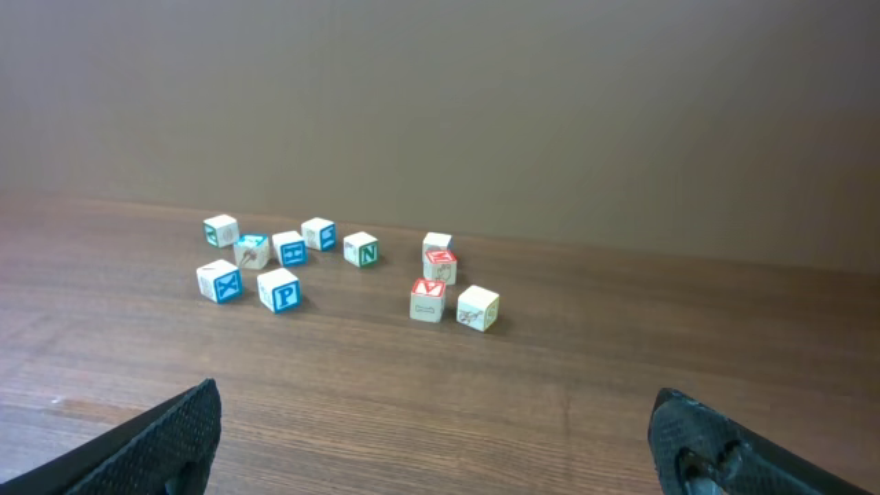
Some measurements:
Q1. If this photo were flipped top-to-bottom, would the pale wooden letter cube located at column 252, row 249 appear to the left or right of the red-faced cube located at column 442, row 263? Return JSON.
A1. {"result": "left"}

Q2. To narrow the gap between the red-faced cube located at column 442, row 263 and the pale wooden letter cube located at column 252, row 249 by nudging only the pale wooden letter cube located at column 252, row 249, which side of the pale wooden letter cube located at column 252, row 249 do you touch, right or left, in the camera's view? Return JSON.
A2. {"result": "left"}

